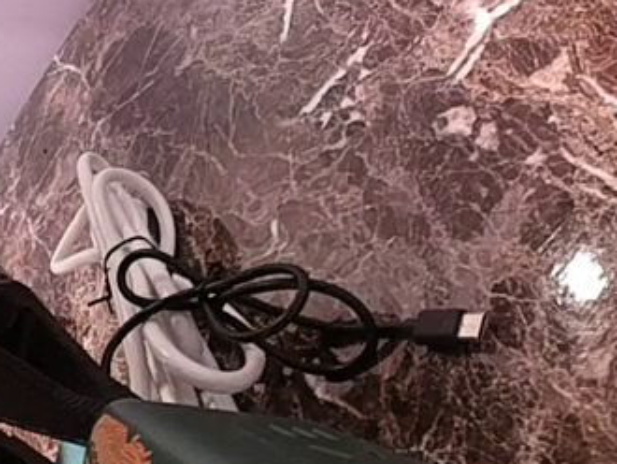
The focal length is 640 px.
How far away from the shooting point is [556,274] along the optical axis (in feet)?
0.530

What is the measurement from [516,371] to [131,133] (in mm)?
289

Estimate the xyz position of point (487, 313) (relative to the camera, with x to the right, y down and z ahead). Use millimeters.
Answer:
(49, 22, 171)

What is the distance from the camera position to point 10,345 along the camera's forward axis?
0.539ft

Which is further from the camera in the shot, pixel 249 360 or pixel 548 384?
pixel 249 360

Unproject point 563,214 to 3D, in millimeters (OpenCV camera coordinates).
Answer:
(70, -5, 167)

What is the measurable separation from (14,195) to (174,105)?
0.786ft

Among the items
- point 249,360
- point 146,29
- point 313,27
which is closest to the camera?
point 249,360

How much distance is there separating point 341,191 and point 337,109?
0.128 feet

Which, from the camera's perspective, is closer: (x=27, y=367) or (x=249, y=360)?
(x=27, y=367)

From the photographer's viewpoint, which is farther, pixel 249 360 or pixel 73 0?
pixel 73 0

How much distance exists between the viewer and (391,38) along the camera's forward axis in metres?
0.245

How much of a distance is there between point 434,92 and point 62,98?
390 millimetres

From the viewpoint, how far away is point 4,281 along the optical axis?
0.170m

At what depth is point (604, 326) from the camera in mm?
146

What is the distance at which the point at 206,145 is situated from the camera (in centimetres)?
30.9

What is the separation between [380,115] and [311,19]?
0.276ft

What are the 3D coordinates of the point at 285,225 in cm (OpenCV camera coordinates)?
(-0.9, -0.2, 24.5)

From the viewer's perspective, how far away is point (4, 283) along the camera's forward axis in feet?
0.553

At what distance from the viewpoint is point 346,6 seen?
0.900 feet

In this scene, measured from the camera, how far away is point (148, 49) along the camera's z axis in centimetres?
41.3

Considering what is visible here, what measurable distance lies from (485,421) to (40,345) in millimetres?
124

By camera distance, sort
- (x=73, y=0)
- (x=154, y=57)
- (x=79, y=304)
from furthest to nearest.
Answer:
(x=73, y=0) → (x=154, y=57) → (x=79, y=304)
